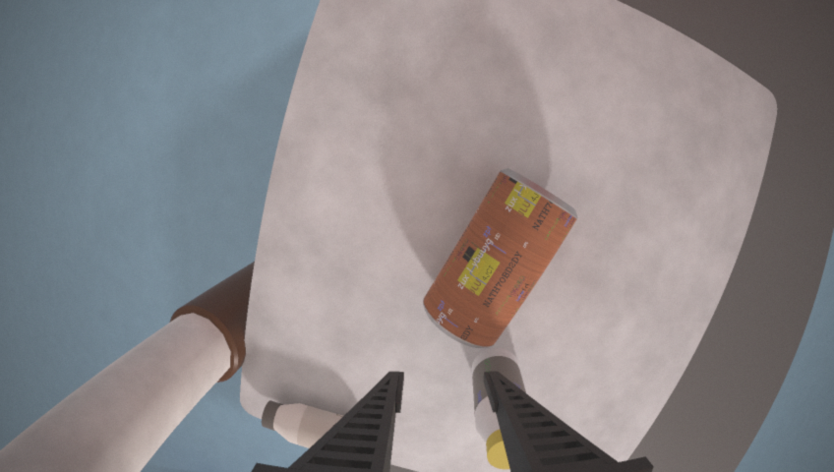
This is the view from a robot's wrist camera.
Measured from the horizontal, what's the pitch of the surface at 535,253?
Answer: approximately 20 degrees
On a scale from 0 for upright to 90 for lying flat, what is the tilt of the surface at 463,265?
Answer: approximately 42 degrees
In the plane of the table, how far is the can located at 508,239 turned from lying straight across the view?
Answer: approximately 61 degrees
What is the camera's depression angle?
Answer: approximately 76 degrees
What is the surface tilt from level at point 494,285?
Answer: approximately 2 degrees
